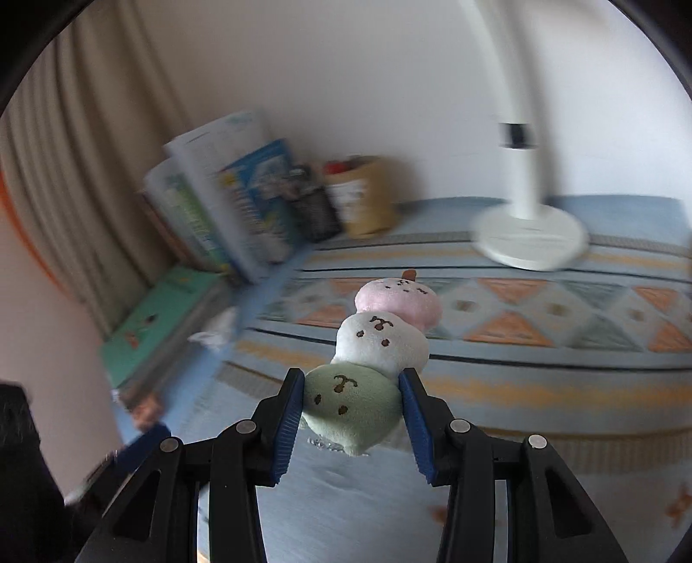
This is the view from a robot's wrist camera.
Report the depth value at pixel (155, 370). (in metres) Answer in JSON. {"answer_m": 0.330}
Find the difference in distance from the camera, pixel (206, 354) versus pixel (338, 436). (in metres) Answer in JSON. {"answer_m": 0.258}
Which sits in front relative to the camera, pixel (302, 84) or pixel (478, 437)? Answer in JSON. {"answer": "pixel (478, 437)"}
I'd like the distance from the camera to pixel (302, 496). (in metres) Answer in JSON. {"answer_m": 0.168}
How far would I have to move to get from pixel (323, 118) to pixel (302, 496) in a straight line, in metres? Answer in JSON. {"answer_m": 0.527}
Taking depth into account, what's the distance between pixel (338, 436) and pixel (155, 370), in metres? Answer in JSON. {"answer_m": 0.380}
